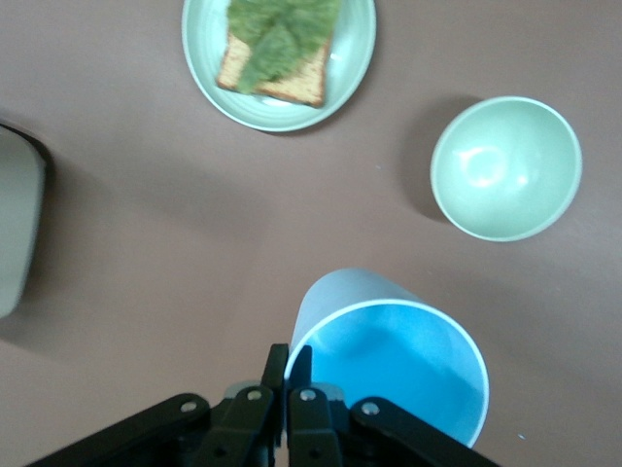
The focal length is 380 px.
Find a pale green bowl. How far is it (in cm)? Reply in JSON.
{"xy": [506, 170], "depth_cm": 39.5}
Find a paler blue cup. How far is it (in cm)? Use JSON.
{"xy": [381, 342], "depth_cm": 22.1}
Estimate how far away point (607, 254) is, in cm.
41.0
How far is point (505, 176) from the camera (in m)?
0.396
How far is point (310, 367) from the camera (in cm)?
14.4
